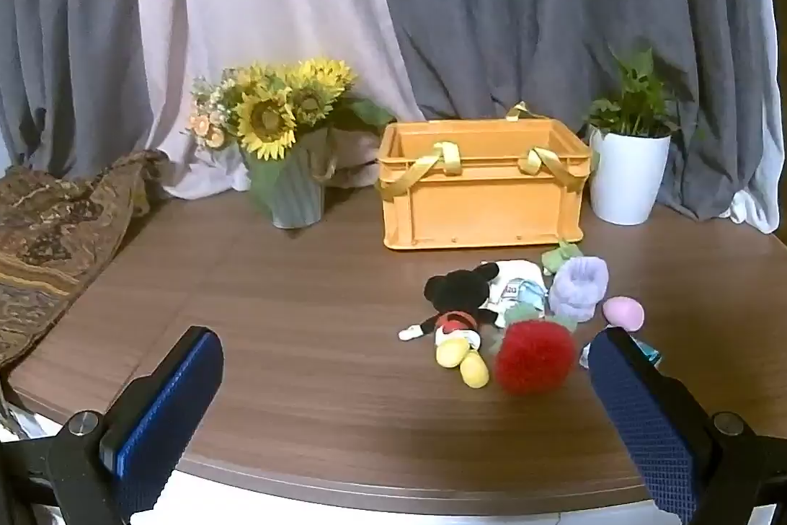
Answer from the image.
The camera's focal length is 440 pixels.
Prompt: Would the centre of the photo get closer to the plush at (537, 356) if the plush were nudged slightly leftward?
Response: yes

Prompt: Panning which way, right or left, would be sensible if you want the plush centred in the shot?
Response: right

